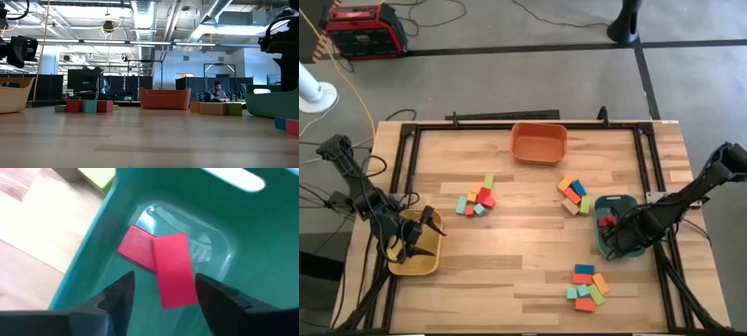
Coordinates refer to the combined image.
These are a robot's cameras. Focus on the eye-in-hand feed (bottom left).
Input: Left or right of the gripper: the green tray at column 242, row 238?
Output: right
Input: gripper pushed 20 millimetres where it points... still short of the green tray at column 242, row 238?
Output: yes
